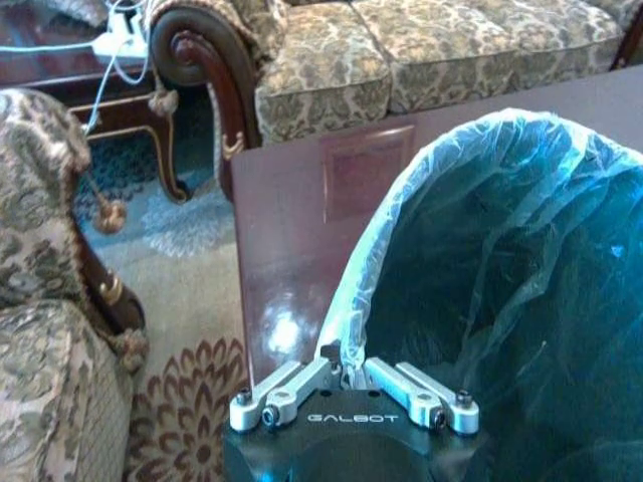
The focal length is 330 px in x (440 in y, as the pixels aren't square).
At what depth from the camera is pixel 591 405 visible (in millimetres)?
241

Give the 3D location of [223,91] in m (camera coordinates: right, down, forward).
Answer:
(-0.362, -0.400, 1.152)

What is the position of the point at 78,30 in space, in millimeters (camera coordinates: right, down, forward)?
(-957, -616, 1257)

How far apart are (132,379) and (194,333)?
0.695 ft

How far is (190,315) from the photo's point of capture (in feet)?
3.857

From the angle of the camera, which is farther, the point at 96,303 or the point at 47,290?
the point at 96,303

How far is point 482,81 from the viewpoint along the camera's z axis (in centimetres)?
132.5

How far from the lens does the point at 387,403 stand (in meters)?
0.132

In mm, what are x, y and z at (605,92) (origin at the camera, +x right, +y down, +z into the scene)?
(848, -340, 983)

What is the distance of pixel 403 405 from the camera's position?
129 millimetres

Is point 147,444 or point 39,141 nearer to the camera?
point 39,141

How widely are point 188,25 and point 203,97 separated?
0.255 meters

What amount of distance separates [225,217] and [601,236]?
1.363m

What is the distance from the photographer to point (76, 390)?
63.9 centimetres

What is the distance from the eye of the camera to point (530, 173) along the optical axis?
23.1 cm

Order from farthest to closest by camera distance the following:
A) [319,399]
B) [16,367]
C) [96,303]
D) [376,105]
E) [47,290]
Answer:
[376,105] > [96,303] > [47,290] > [16,367] > [319,399]

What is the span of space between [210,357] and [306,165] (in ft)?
2.017

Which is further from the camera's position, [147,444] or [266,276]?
[147,444]

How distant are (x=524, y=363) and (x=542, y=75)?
146.1cm

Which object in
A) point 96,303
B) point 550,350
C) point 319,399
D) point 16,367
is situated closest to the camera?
point 319,399

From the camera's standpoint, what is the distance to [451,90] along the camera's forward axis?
1.313m

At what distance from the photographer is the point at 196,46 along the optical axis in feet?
3.470

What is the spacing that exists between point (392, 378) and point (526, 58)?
155.4 centimetres
